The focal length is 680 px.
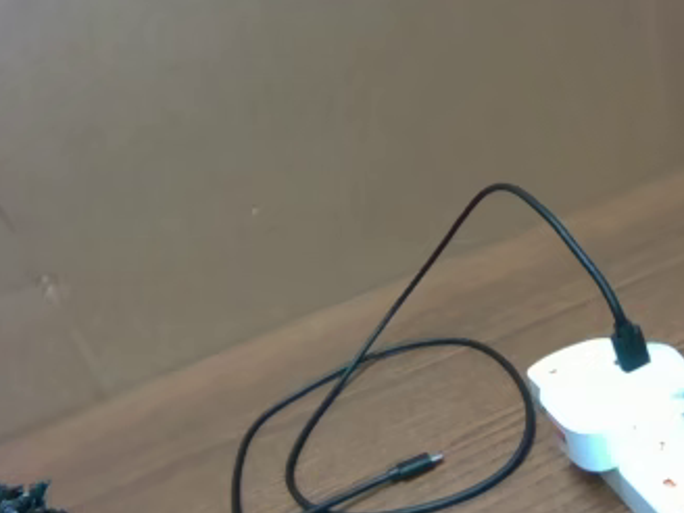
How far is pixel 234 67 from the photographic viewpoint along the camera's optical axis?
0.577 meters

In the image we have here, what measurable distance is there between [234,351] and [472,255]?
0.240 m

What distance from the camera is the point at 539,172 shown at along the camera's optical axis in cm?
64.3

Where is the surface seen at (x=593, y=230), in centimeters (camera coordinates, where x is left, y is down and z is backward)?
(-22.7, -2.3, -59.7)

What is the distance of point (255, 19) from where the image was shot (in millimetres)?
568

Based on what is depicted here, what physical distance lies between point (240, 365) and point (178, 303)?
8.5cm

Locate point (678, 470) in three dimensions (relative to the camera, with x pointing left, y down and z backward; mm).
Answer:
(-151, 96, -290)

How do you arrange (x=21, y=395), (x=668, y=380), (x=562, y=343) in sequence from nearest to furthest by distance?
(x=668, y=380)
(x=562, y=343)
(x=21, y=395)

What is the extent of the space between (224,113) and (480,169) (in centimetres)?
23.9

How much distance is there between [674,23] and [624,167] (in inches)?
5.48

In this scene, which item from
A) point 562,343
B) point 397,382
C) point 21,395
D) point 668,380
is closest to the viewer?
point 668,380

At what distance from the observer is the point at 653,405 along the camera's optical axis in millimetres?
299

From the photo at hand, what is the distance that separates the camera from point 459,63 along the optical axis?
60.2 centimetres

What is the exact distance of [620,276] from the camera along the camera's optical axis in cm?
50.8

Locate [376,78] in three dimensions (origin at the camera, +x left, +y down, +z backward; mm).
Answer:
(-31, -156, -596)

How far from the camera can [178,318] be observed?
632mm

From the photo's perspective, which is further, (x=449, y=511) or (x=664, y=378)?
(x=449, y=511)

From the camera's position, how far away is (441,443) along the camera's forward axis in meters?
0.407

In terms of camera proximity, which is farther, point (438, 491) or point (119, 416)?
point (119, 416)

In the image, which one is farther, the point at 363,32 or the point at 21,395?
the point at 21,395

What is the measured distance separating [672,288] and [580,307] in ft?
0.211

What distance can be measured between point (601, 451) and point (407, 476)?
12.5cm

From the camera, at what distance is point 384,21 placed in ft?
1.913
